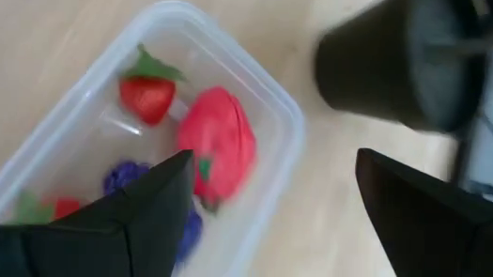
Operator: If both were the same real size, which would look smaller in the photo: the tupperware at [268, 122] or the strawberry at [146, 96]? Format: JSON
Robot: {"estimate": "the tupperware"}
Operator: If this photo were rotated 90 degrees clockwise, would the tupperware at [268, 122] end up above or below the strawberry at [146, 96]? Format: JSON
Robot: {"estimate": "below"}
Operator: From the camera's view, which side of the strawberry at [146, 96] should I push, left or right, to slide it toward the tupperware at [268, 122]? Format: JSON
Robot: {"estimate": "left"}
